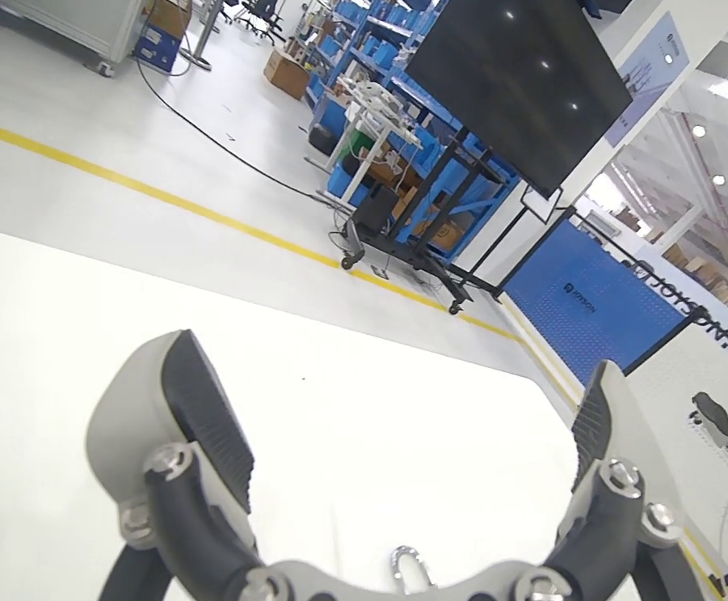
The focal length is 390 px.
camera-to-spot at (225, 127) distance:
3.08 m.
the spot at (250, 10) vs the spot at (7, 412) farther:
The spot at (250, 10).
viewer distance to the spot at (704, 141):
5.17 m.
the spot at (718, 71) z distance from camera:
4.56 m.
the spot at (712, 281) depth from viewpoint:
5.68 m.
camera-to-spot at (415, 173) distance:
3.44 m.
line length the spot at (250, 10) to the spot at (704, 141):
7.10 m.
